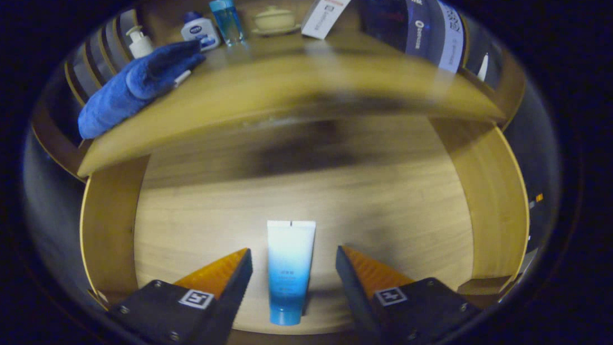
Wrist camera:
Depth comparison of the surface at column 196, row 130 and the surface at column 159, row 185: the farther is the surface at column 159, row 185.
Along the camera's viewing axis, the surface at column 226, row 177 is 0.24 metres out.
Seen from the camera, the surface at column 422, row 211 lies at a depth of 0.21 metres.
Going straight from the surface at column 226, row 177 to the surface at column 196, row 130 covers 0.13 metres.
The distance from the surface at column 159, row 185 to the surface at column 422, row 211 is 0.40 metres.
